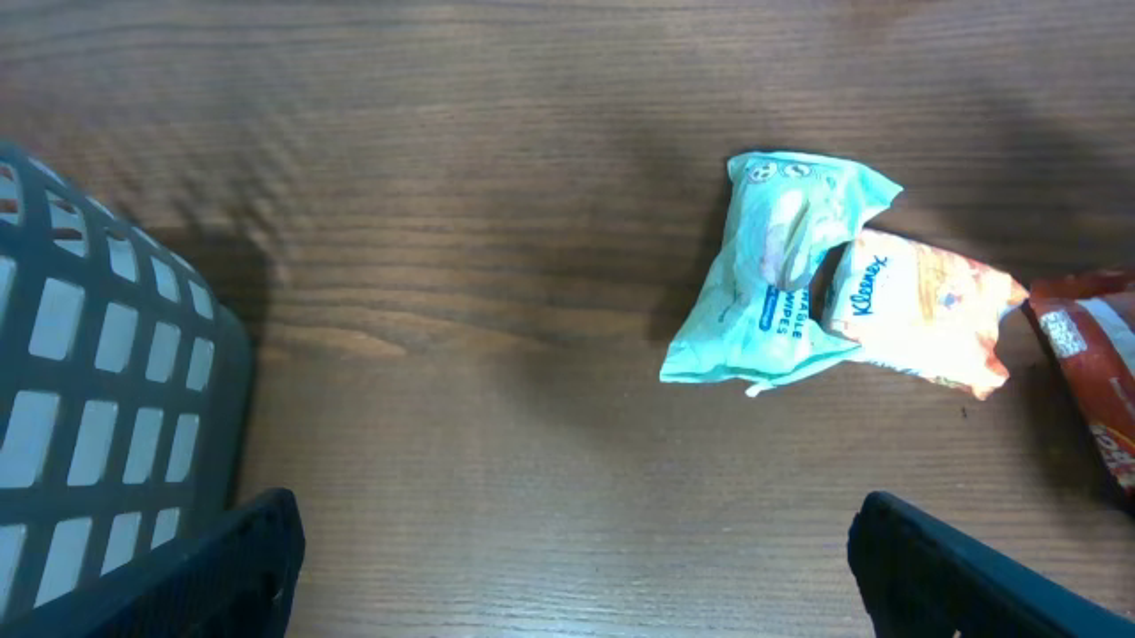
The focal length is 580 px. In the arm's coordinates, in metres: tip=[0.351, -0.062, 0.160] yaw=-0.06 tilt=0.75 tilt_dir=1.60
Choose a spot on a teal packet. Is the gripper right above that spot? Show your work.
Teal packet: at (806, 201)
Where the gripper would land: (596, 505)
Error right in the picture ≈ 0.089 m
Error up in the picture ≈ 0.124 m
Picture right, in the arm's axes = (cos(yaw), sin(yaw)) = (cos(-0.06), sin(-0.06)) = (0.998, -0.060)
Picture up, in the arm's axes = (-sin(yaw), cos(yaw)) = (0.060, 0.998)
Move = error right × picture right + error up × picture up = 0.089 × (0.998, -0.060) + 0.124 × (0.060, 0.998) = (0.096, 0.118) m
New position = tip + move = (0.351, -0.062) + (0.096, 0.118) = (0.447, 0.056) m
Length of the move = √(0.096² + 0.118²) = 0.152 m
Lined up (within 0.02 m)? 0.152 ≥ 0.02, so no
